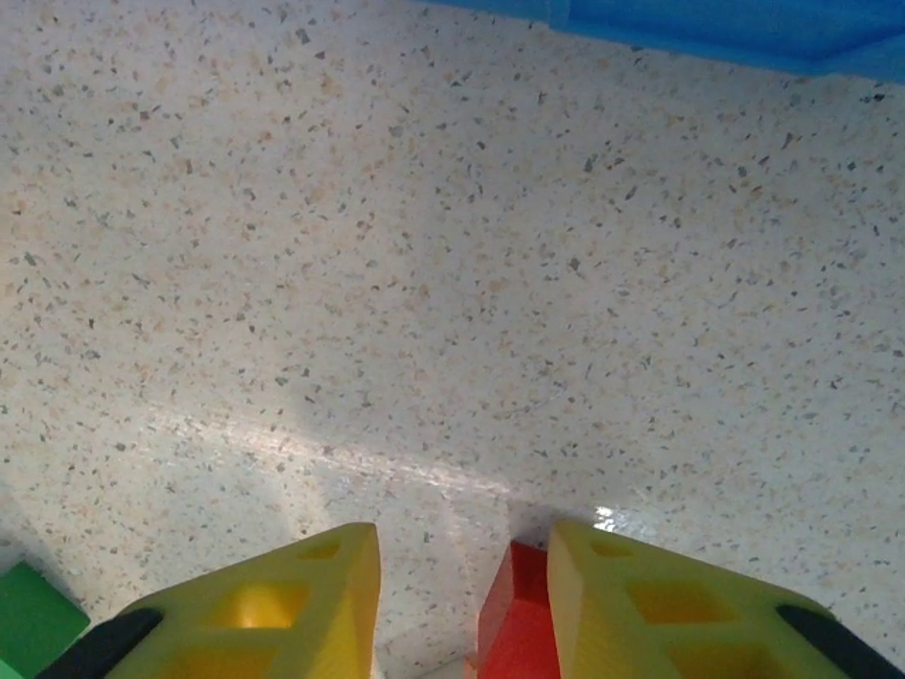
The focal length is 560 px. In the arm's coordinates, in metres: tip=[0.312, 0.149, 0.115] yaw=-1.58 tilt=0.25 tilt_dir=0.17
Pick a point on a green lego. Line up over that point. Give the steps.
Green lego: at (38, 621)
Where the gripper would land: (474, 382)
Offset right in the picture ≈ -0.171 m
Offset up in the picture ≈ -0.096 m
Picture right, in the arm's axes = (cos(yaw), sin(yaw)) = (cos(-1.58), sin(-1.58)) = (-0.009, -1.000)
Picture up, in the arm's axes = (-sin(yaw), cos(yaw)) = (1.000, -0.009)
Move = offset right × picture right + offset up × picture up = -0.171 × (-0.009, -1.000) + (-0.096) × (1.000, -0.009) = (-0.094, 0.172) m
Goal = tip + move = (0.312, 0.149) + (-0.094, 0.172) = (0.218, 0.321) m
Length of the move = √((-0.094)² + 0.172²) = 0.196 m
Lined up before the move (within 0.02 m)? 0.196 ≥ 0.02, so no
